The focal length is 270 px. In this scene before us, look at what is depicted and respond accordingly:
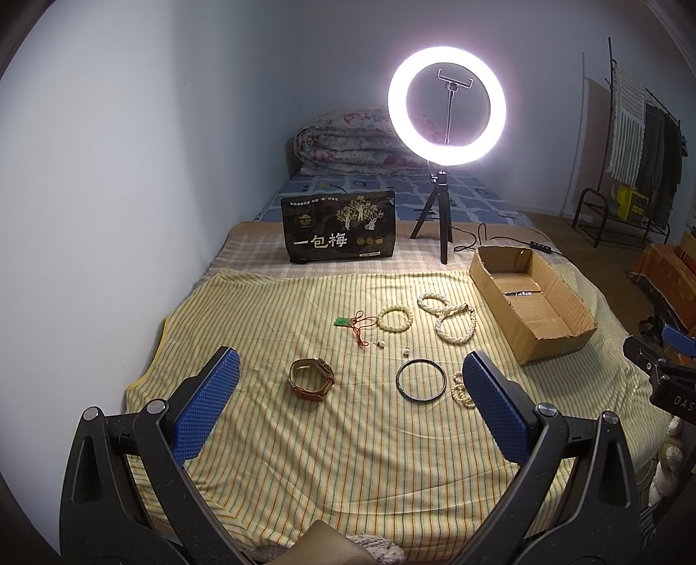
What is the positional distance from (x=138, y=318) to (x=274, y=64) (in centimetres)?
108.9

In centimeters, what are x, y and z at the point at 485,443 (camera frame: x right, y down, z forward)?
(16.5, 20.4, 24.7)

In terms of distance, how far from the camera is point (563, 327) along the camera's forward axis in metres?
0.375

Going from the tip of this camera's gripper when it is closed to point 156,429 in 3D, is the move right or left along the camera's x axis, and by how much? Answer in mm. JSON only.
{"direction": "left", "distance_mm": 54}

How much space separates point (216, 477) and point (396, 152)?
133.8 cm

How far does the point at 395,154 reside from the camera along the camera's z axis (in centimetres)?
119.9

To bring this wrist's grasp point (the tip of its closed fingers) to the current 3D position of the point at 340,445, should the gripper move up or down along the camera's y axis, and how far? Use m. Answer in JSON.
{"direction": "down", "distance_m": 0.163}

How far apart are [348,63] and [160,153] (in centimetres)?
141.2

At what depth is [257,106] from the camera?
0.768 metres

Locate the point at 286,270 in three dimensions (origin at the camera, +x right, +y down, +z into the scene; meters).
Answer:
(-0.130, -0.010, 0.554)

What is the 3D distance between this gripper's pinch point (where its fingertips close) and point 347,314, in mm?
318

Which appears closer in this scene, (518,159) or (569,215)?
(518,159)

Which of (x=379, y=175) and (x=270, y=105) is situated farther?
(x=379, y=175)

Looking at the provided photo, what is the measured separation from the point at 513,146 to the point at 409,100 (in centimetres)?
168.4

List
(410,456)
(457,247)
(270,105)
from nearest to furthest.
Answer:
(410,456) → (457,247) → (270,105)

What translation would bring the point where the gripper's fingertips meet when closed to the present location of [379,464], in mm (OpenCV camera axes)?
(34, 177, 112)

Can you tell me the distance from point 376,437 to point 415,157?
124.4 centimetres

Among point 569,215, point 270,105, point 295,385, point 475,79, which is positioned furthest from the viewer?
point 569,215

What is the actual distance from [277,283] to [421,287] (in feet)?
0.901

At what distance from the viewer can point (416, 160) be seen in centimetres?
121.3

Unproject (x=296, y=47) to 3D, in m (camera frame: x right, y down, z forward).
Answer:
(-0.298, -1.283, 1.089)

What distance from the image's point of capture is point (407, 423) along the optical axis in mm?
285

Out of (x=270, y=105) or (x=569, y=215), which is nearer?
(x=270, y=105)

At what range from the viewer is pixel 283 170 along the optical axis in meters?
1.141

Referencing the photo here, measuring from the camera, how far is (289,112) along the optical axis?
115.5cm

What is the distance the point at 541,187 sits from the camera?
168.5 centimetres

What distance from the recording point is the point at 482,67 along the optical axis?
36.2 cm
